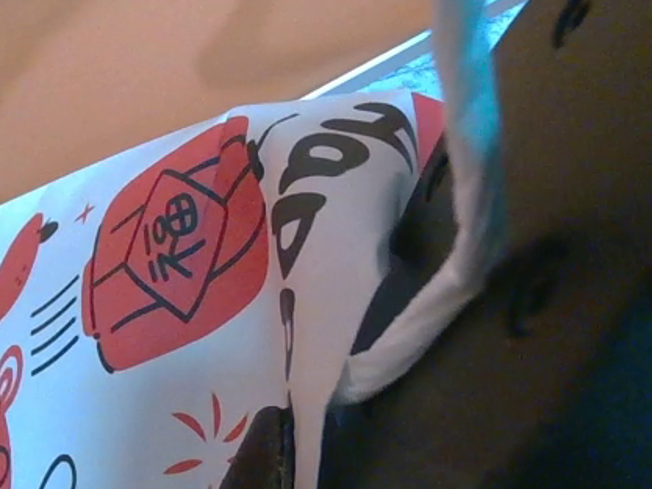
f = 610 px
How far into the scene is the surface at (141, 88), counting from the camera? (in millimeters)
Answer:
459 mm, roughly.
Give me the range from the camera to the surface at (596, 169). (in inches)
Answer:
It's 1.7 in away.
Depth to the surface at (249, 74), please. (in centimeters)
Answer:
About 49.2 cm.
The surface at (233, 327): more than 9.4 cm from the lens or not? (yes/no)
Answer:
yes
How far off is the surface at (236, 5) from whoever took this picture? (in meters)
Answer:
Close to 0.450 m.
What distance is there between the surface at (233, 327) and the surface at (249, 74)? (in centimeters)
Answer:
I get 39.4 cm.
